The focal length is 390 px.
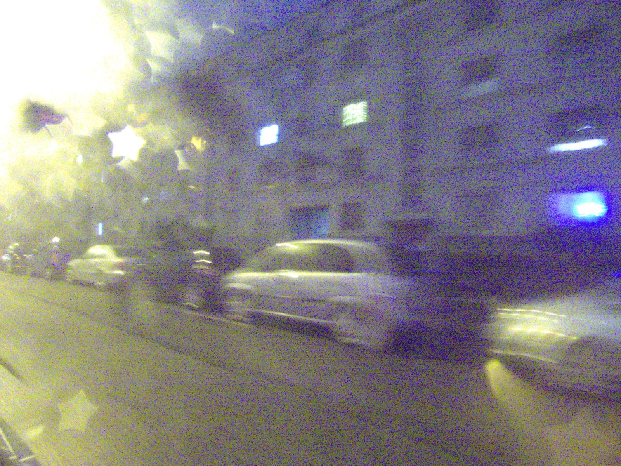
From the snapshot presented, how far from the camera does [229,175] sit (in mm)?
29354

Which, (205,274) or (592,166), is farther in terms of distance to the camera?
(592,166)

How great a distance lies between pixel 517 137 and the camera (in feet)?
54.2

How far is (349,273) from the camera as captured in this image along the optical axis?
5.70 metres

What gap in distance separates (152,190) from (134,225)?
4682mm

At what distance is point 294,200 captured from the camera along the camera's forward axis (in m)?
24.6

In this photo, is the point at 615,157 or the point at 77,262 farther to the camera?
the point at 615,157

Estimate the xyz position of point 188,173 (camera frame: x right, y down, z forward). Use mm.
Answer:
(-10366, -4921, 32645)

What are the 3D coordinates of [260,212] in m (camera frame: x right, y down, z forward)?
(-3.48, -1.37, 26.88)

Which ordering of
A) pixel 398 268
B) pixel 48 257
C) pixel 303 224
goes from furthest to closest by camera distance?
pixel 303 224
pixel 48 257
pixel 398 268

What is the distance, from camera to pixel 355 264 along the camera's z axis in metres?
5.68

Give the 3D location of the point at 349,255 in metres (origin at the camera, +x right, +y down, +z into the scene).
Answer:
(0.58, 0.33, 5.84)

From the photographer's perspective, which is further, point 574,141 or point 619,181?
point 574,141

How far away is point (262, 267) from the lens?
6.88 metres

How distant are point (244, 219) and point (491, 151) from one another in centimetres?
1657

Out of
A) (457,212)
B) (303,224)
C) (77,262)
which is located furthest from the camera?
(303,224)

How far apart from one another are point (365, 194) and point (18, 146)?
72.8 feet

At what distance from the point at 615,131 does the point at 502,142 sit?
3.80m

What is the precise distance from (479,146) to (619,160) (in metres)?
5.04

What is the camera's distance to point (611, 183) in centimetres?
1440

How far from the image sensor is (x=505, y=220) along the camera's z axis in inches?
656

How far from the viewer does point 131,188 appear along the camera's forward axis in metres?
39.4

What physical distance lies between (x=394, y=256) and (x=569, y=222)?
365 inches
